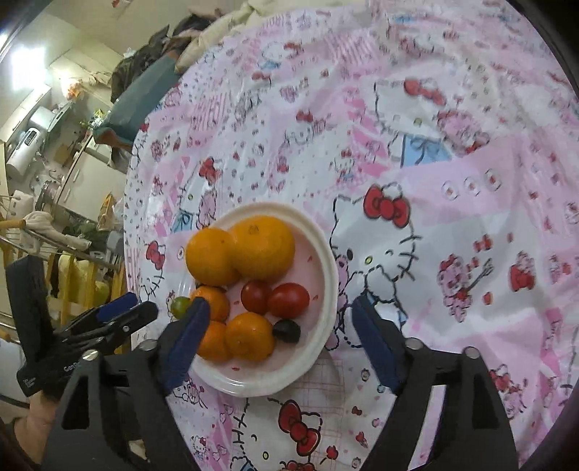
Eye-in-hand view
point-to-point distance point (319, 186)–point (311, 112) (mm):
118
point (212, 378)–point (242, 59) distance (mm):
573
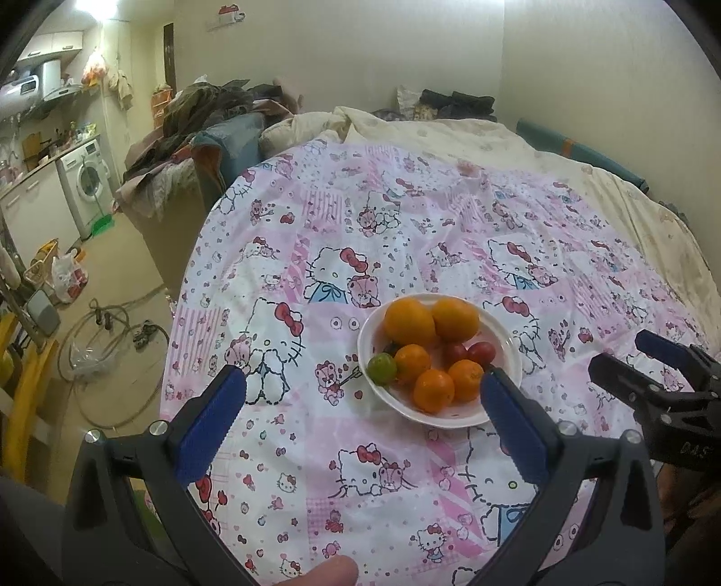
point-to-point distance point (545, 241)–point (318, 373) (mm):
514
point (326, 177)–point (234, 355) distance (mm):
503
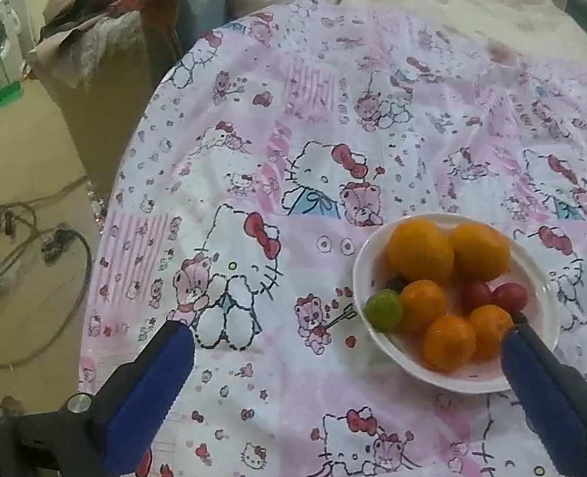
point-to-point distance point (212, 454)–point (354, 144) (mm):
380
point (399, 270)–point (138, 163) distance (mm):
307
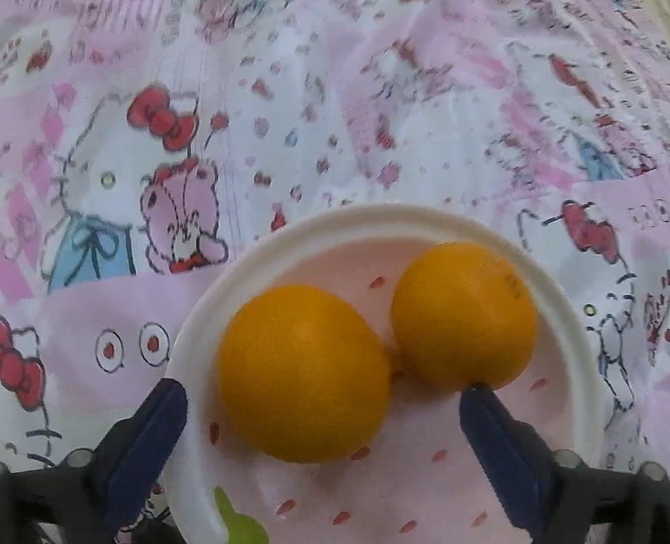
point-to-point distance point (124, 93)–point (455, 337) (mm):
234
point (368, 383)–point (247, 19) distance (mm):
256
